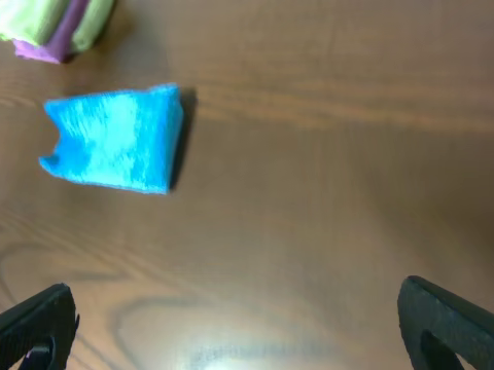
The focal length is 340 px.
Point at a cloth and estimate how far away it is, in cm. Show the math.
Location: (118, 124)
Edges: (106, 186), (115, 91)
Span in the image = sqrt((115 - 106)^2 + (186 - 91)^2) = 95 px
Real span: about 10.1 cm
Distance from the camera = focal length * real span / span in the image = 340 * 10.1 / 95 = 36.1 cm
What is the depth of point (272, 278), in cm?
26.9
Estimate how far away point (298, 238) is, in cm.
27.2
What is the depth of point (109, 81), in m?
0.46
